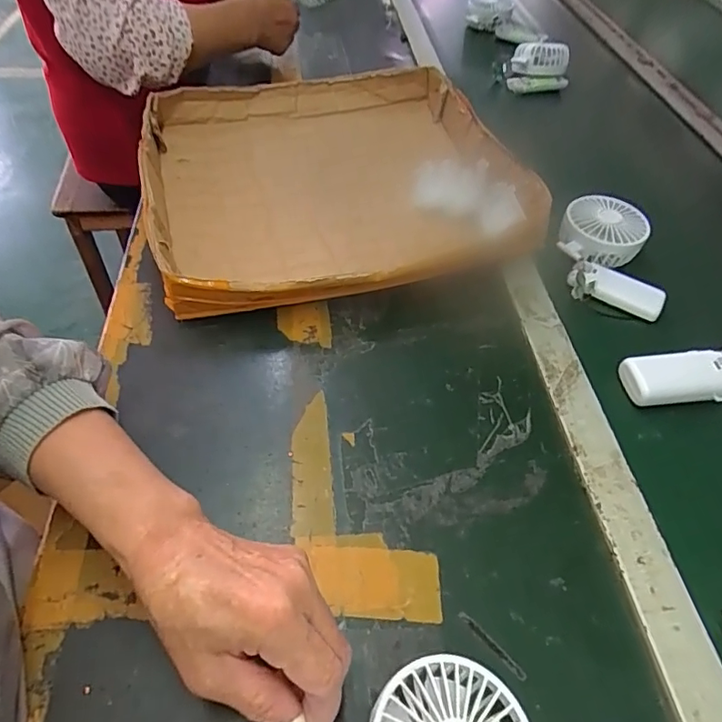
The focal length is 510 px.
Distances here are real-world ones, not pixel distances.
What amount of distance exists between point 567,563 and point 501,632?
0.071m

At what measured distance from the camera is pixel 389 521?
1.256ft

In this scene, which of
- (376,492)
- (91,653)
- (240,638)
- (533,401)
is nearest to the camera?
(240,638)

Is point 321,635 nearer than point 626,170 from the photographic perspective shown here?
Yes

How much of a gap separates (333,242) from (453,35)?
3.091ft

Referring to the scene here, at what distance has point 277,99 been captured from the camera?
26.42 inches

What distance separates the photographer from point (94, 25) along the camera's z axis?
0.561 metres

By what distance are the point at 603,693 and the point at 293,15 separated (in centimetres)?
84.5

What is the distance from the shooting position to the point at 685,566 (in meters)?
0.380

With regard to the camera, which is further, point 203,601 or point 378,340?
point 378,340

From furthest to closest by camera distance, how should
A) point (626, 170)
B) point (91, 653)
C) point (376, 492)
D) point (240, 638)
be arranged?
point (626, 170) → point (376, 492) → point (91, 653) → point (240, 638)

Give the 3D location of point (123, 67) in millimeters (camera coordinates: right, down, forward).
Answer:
(-283, -349, 591)

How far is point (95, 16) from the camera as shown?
21.97 inches

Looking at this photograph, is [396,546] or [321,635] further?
[396,546]

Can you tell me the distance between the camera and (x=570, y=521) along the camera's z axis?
39.2cm

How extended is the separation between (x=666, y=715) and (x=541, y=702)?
74mm

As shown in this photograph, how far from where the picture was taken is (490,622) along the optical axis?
0.348 m

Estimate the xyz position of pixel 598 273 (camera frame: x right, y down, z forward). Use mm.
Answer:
(254, -94, 551)

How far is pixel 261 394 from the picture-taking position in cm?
44.1

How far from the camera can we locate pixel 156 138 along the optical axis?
60.2cm

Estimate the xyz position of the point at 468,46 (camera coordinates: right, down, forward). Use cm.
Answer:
(21.8, -63.9, 102.6)

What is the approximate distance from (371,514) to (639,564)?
0.630 ft

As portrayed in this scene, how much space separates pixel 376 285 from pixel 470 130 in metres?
0.297
